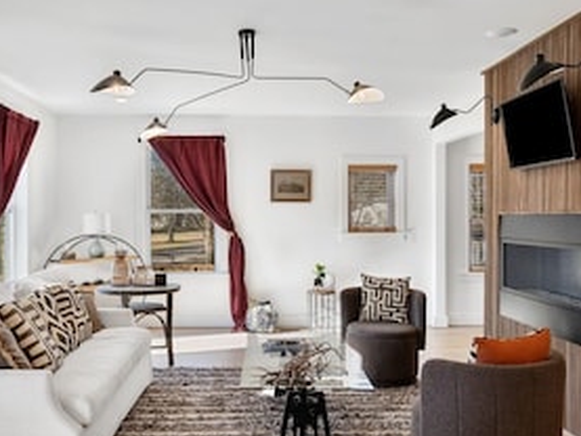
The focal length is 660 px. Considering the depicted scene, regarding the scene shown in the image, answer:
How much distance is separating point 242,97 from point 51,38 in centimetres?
241

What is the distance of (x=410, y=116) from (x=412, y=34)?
3440mm

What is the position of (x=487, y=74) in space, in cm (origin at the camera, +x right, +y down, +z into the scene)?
(155, -113, 540)

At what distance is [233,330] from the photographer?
739 centimetres

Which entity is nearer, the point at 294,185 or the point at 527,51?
the point at 527,51

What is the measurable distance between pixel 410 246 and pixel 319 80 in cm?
284

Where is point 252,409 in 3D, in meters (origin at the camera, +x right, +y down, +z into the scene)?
(-0.26, 1.29, 4.38)

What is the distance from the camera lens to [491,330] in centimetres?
524

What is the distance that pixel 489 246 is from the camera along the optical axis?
17.2 ft

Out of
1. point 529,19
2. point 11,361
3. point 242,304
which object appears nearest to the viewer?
point 11,361

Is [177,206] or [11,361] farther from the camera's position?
[177,206]

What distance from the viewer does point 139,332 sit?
478 centimetres

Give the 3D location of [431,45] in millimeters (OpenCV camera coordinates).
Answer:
(965, -1199, 4732)

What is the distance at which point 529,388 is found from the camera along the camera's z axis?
2710 millimetres

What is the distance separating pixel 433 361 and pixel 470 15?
223 centimetres

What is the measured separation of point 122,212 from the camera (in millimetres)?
7540

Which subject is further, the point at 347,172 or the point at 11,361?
the point at 347,172

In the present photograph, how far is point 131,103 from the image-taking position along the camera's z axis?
688cm

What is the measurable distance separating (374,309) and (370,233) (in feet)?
7.55

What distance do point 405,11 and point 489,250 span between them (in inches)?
83.4

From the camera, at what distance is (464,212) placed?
315 inches

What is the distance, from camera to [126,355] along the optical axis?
4.14 metres

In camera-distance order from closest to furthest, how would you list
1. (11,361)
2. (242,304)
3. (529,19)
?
(11,361) < (529,19) < (242,304)
